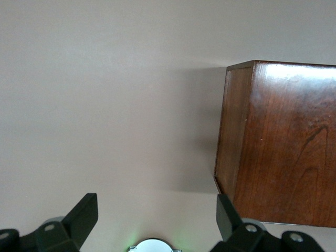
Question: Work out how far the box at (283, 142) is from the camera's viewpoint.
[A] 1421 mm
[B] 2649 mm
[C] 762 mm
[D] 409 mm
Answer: [D]

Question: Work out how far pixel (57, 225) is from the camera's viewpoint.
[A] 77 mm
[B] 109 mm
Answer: [B]

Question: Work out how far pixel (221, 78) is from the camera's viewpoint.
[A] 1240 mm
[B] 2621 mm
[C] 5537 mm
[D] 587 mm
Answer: [D]

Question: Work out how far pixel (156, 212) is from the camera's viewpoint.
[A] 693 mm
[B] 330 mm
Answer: [A]

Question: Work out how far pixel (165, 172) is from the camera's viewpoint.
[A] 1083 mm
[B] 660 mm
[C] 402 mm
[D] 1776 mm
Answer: [B]

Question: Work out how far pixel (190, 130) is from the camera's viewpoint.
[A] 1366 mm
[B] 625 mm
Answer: [B]

